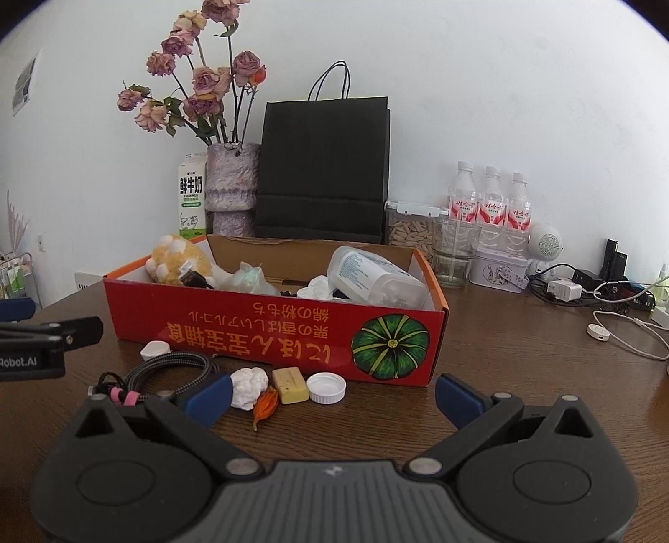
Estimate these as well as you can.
farther from camera: the white plastic pack at column 373, row 279 than the spot at column 198, row 80?
1) Yes 2) No

2) No

I'd like the distance from the camera to the white bottle cap at column 325, row 386.
1) 228 mm 2) 157 mm 3) 332 mm

1) 228 mm

Of the spot at column 492, row 234 and the small white lidded cup at column 154, row 351, which is a longer way from the camera?
1) the spot at column 492, row 234 2) the small white lidded cup at column 154, row 351

1) the spot at column 492, row 234

Which is more close to camera, the wooden table at column 502, row 376 or the orange dried flower at column 267, row 404?
1) the orange dried flower 2) the wooden table

1) the orange dried flower

Quick check: how far is the yellow block at column 291, row 384 from the orange dried flower at column 267, row 404?
1) 94 mm 2) 28 mm 3) 51 mm 4) 15 mm

2) 28 mm

Work out how far the red cardboard box at column 267, row 331 is from the camera's viewpoint.
1) 119 mm 2) 241 mm

2) 241 mm

The yellow block at column 291, row 384: more than 500 mm from the lens or not?
1) No 2) Yes

1) No

